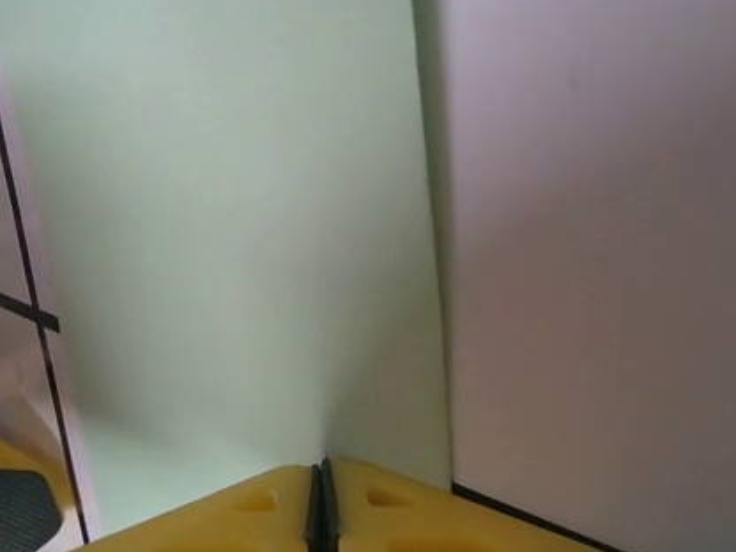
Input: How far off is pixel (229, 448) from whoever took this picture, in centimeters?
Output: The depth is 11.2 cm.
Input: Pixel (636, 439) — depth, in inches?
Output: Looks like 2.6 in.
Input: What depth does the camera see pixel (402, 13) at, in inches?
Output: I'd say 2.7 in.
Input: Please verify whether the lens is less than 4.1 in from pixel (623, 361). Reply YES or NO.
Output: YES
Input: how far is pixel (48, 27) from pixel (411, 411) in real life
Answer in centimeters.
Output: 8.7 cm
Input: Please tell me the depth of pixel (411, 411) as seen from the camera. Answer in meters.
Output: About 0.083 m from the camera.
